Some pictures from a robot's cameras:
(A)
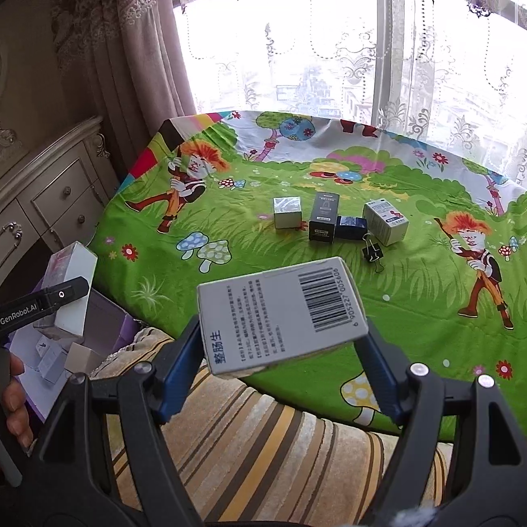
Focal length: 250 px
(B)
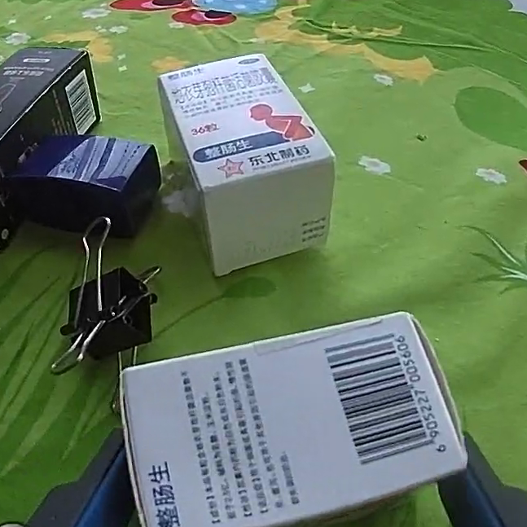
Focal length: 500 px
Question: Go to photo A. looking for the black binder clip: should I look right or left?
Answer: Right.

